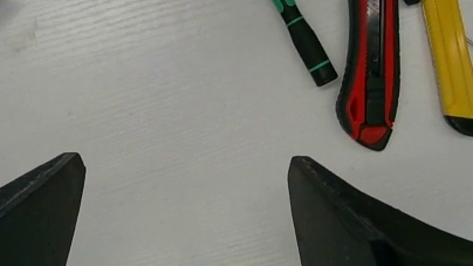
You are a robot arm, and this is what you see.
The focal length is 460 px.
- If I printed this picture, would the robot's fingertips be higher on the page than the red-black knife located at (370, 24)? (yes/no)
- No.
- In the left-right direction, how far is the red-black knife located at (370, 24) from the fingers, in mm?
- Maybe 117 mm to the right.
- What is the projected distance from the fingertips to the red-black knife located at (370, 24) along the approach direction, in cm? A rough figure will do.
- 16 cm from the fingertips.
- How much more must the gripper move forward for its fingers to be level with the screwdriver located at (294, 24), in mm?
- About 162 mm.
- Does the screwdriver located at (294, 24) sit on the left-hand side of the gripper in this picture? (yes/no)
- No.
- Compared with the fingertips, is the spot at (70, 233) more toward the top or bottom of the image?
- The spot at (70, 233) is closer to the bottom edge than the fingertips.
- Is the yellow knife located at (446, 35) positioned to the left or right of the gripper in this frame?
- Right, no doubt.
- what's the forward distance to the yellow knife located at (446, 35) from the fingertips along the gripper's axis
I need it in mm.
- Something like 154 mm.
